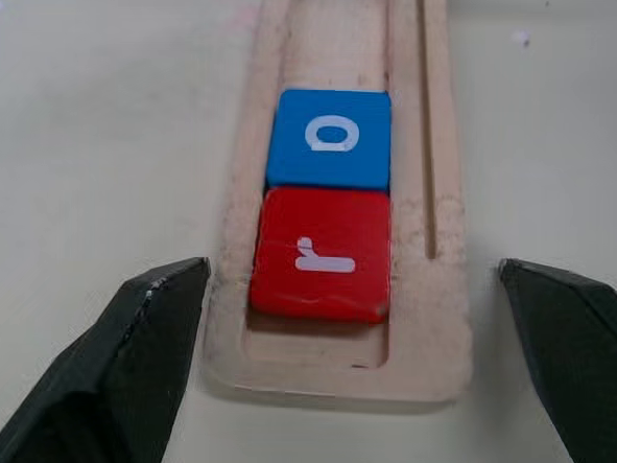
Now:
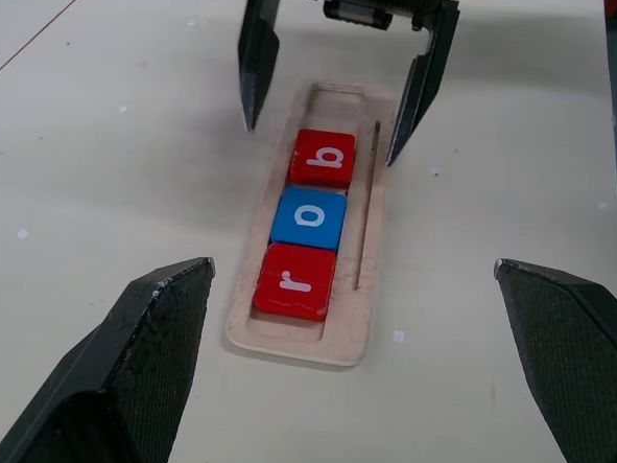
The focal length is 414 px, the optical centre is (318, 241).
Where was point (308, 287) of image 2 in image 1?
[349, 264]
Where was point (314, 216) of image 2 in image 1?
[341, 134]
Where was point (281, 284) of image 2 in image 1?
[298, 264]
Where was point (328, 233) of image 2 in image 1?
[369, 161]
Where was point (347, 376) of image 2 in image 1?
[443, 424]
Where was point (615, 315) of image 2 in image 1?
on the gripper
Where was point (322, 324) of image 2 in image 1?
[382, 330]
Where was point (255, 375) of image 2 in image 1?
[271, 443]
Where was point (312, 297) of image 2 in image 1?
[360, 281]
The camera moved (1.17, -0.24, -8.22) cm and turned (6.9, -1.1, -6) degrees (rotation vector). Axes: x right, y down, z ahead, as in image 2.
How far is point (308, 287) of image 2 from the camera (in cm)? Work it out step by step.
Same point in image 1: (349, 264)
Lens distortion: small
Without the rotation = (349, 264) rotated by (-6.9, 1.1, 6) degrees = (352, 318)
Shift in x = 352 - 308 = 44 px
Pixels from centre = 352 - 318 = 34 px
Depth = (focal length · move right - pixels from centre · move ahead) / shift = (414 · 1.17 - 34 · (-8.22)) / 44 = (484.38 - (-279.48)) / 44 = 763.86 / 44 = 17.4 cm
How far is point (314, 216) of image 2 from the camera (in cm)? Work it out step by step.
Same point in image 1: (341, 134)
Lens distortion: small
Without the rotation = (341, 134) rotated by (-6.9, 1.1, 6) degrees = (357, 189)
Shift in x = 357 - 314 = 43 px
Pixels from centre = 357 - 318 = 39 px
Depth = (focal length · move right - pixels from centre · move ahead) / shift = (414 · 1.17 - 39 · (-8.22)) / 43 = (484.38 - (-320.58)) / 43 = 804.96 / 43 = 18.7 cm
